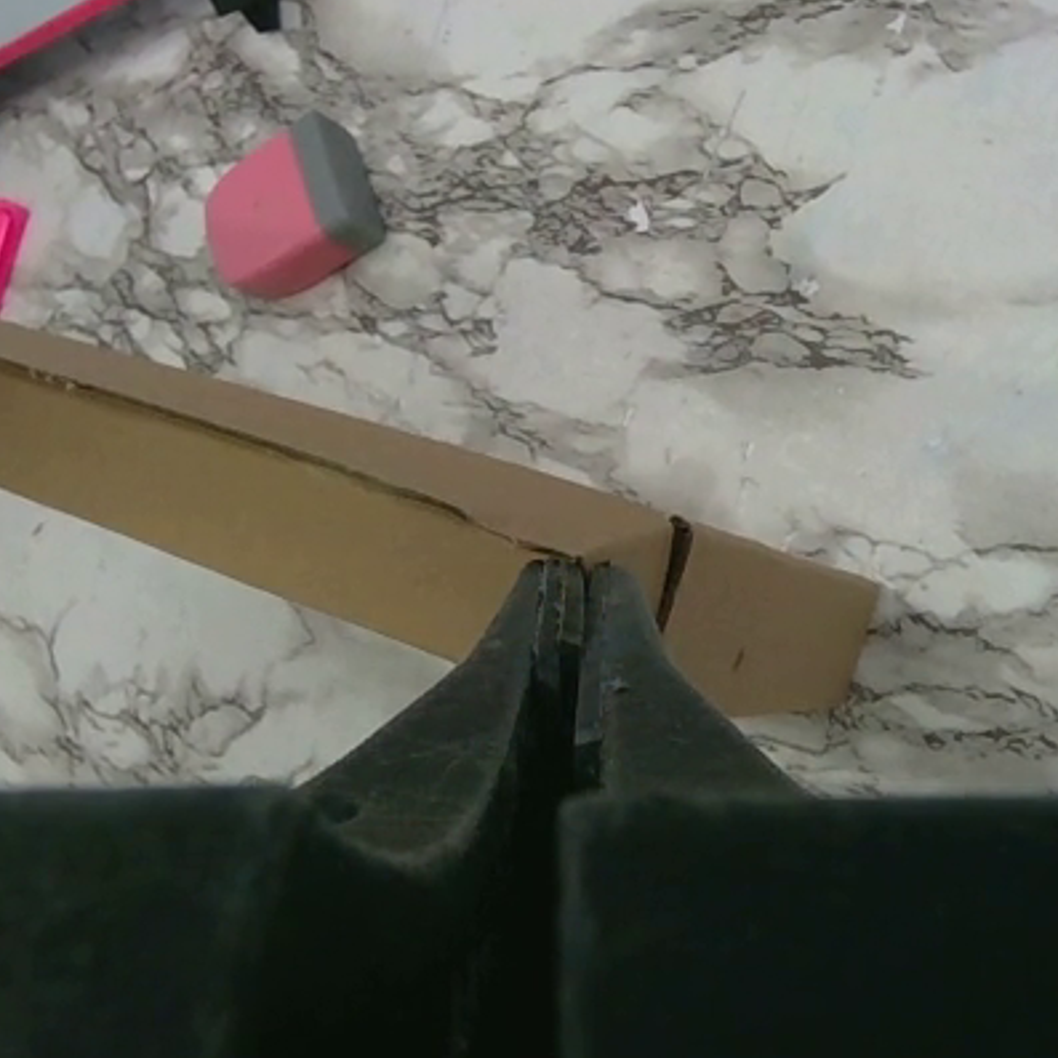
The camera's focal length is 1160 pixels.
(1) Could the gripper sweep through the whole right half of the photo and hit the pink eraser near <297, 225>?
Solution: No
(2) If this photo were cut into a left photo and a right photo, which one, right or left, would the pink eraser near <297, 225> mostly fit into?
Solution: Left
